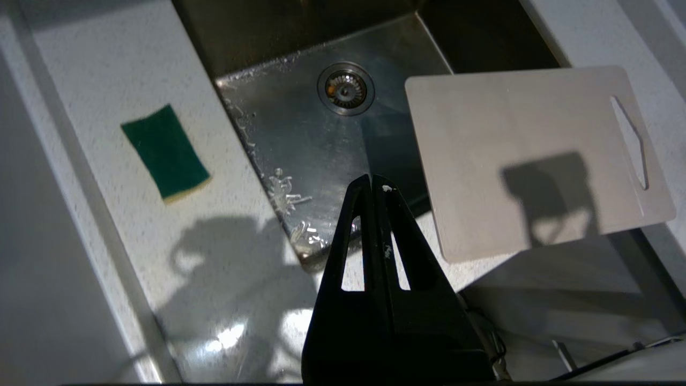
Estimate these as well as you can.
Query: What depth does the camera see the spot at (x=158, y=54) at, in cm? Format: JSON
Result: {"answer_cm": 42}
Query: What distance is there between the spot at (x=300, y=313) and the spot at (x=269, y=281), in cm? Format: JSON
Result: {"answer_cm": 5}
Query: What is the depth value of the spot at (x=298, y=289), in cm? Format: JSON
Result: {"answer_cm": 38}
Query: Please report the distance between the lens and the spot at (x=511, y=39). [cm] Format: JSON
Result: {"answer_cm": 59}
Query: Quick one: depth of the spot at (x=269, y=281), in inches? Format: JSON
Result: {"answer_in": 15}
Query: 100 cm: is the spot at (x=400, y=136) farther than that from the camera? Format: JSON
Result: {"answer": false}
